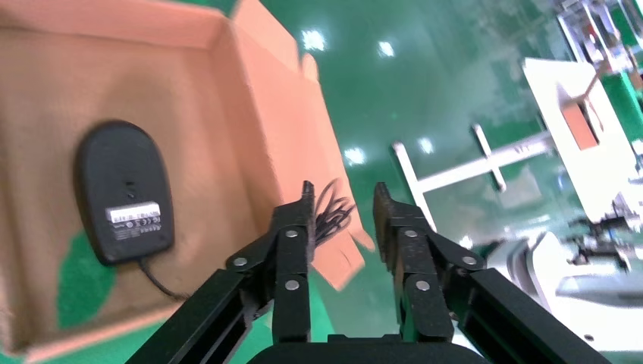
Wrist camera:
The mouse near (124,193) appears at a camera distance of 0.261 metres.
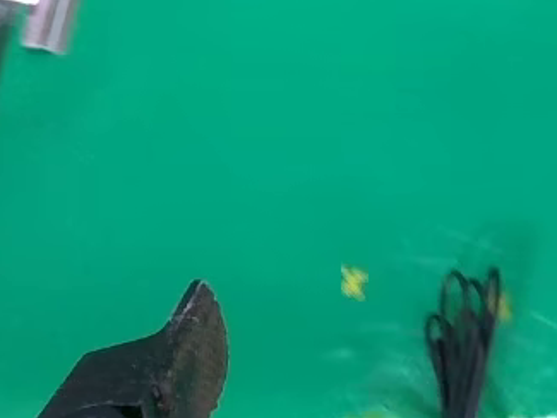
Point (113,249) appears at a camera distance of 0.340 metres.
